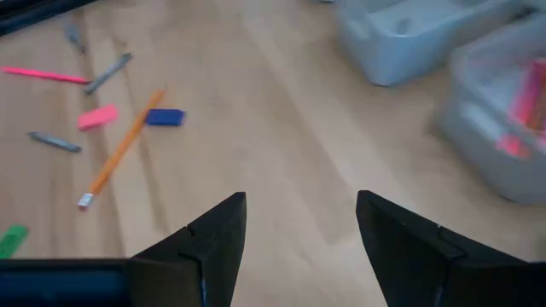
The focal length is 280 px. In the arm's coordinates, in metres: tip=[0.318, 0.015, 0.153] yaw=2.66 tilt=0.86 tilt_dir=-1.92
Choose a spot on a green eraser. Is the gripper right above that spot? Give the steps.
Green eraser: pixel (14, 237)
Where the gripper would land: (313, 258)
Gap right in the picture ≈ -0.319 m
Gap up in the picture ≈ 0.025 m
Picture right, in the arm's axes = (cos(yaw), sin(yaw)) = (cos(2.66), sin(2.66)) = (-0.886, 0.463)
Picture up, in the arm's axes = (-sin(yaw), cos(yaw)) = (-0.463, -0.886)
Move = gap right × picture right + gap up × picture up = -0.319 × (-0.886, 0.463) + 0.025 × (-0.463, -0.886) = (0.271, -0.170) m
New position = tip + move = (0.318, 0.015) + (0.271, -0.170) = (0.589, -0.155) m
Length of the move = √(0.271² + (-0.170)²) = 0.320 m
Lined up (within 0.02 m)? 0.320 ≥ 0.02, so no
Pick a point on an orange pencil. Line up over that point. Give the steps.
Orange pencil: pixel (84, 203)
Where the gripper would land: (313, 258)
Gap right in the picture ≈ -0.250 m
Gap up in the picture ≈ 0.060 m
Picture right, in the arm's axes = (cos(yaw), sin(yaw)) = (cos(2.66), sin(2.66)) = (-0.886, 0.463)
Picture up, in the arm's axes = (-sin(yaw), cos(yaw)) = (-0.463, -0.886)
Move = gap right × picture right + gap up × picture up = -0.250 × (-0.886, 0.463) + 0.060 × (-0.463, -0.886) = (0.194, -0.169) m
New position = tip + move = (0.318, 0.015) + (0.194, -0.169) = (0.512, -0.154) m
Length of the move = √(0.194² + (-0.169)²) = 0.257 m
Already lined up (within 0.02 m)? 0.257 ≥ 0.02, so no
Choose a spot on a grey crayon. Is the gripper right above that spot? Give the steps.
Grey crayon: pixel (118, 65)
Where the gripper would land: (313, 258)
Gap right in the picture ≈ -0.271 m
Gap up in the picture ≈ 0.275 m
Picture right, in the arm's axes = (cos(yaw), sin(yaw)) = (cos(2.66), sin(2.66)) = (-0.886, 0.463)
Picture up, in the arm's axes = (-sin(yaw), cos(yaw)) = (-0.463, -0.886)
Move = gap right × picture right + gap up × picture up = -0.271 × (-0.886, 0.463) + 0.275 × (-0.463, -0.886) = (0.113, -0.369) m
New position = tip + move = (0.318, 0.015) + (0.113, -0.369) = (0.431, -0.354) m
Length of the move = √(0.113² + (-0.369)²) = 0.386 m
Lined up (within 0.02 m)? 0.386 ≥ 0.02, so no
